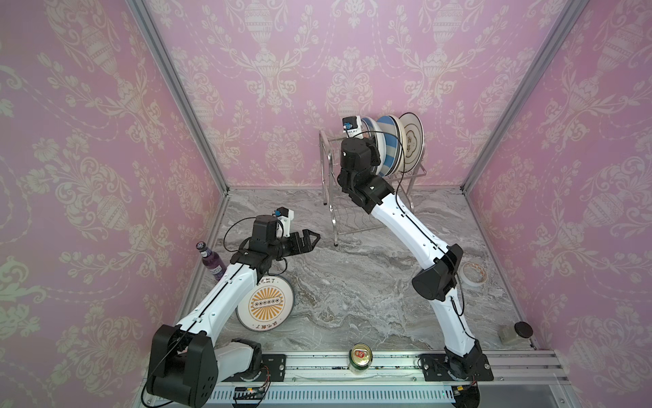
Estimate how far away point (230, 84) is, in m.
0.891
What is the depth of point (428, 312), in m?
0.859
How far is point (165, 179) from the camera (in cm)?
84.7
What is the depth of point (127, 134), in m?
0.697
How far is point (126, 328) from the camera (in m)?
0.690
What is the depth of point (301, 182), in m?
1.252
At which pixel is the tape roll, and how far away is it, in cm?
(473, 273), 95.2 cm
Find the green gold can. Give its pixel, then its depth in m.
(360, 357), 0.677 m
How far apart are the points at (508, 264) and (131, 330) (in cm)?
128.3
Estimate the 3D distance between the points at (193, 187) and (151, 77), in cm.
39.6
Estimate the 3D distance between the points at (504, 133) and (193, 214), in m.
1.281
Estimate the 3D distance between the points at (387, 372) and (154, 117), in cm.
106.5
